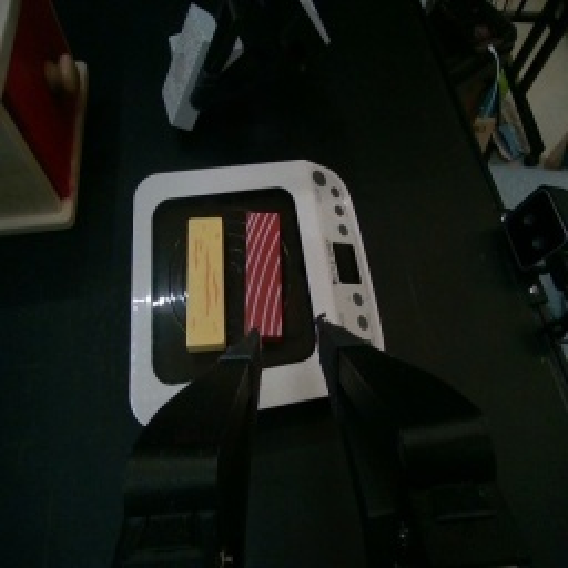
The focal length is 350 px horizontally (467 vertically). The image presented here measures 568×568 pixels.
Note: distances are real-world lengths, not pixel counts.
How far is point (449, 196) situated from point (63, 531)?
1.195ft

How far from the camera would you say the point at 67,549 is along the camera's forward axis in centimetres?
21.5

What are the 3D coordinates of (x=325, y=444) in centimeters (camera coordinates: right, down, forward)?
(2.8, 8.4, 24.7)

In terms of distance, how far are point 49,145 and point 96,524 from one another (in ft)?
0.706

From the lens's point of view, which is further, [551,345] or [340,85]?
[340,85]

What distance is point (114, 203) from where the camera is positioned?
0.981ft

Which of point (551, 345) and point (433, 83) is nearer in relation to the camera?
point (551, 345)

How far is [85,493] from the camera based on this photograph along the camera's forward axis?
0.740 feet

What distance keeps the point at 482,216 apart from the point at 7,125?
0.382 metres

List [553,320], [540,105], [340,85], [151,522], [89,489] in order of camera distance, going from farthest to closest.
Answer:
1. [540,105]
2. [340,85]
3. [553,320]
4. [89,489]
5. [151,522]

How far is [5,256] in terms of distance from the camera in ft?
0.908

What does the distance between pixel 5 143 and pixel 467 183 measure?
38.1 cm

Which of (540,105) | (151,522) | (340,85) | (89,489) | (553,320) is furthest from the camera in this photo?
(540,105)

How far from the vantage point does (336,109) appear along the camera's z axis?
35.4 centimetres

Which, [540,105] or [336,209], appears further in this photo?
[540,105]

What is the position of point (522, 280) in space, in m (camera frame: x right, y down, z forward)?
(0.209, -0.004, 0.304)

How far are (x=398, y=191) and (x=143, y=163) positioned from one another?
0.774 feet

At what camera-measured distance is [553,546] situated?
237 millimetres

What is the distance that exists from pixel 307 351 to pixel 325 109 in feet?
0.653

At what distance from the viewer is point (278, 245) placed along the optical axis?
262 millimetres

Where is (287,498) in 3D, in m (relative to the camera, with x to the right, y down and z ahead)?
(0.001, 0.107, 0.234)

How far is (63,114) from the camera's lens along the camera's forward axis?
0.298 metres

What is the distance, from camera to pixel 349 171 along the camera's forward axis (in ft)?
1.078
